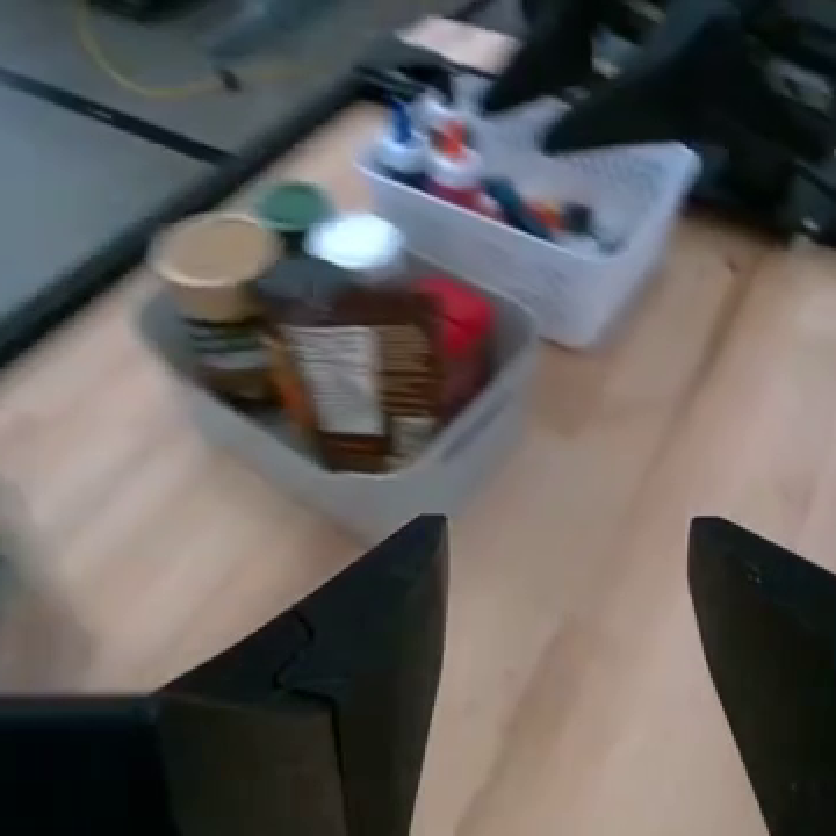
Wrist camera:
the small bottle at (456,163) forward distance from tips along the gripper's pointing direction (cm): 39
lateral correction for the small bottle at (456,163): left
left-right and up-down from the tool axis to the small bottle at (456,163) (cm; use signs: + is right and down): -4, -5
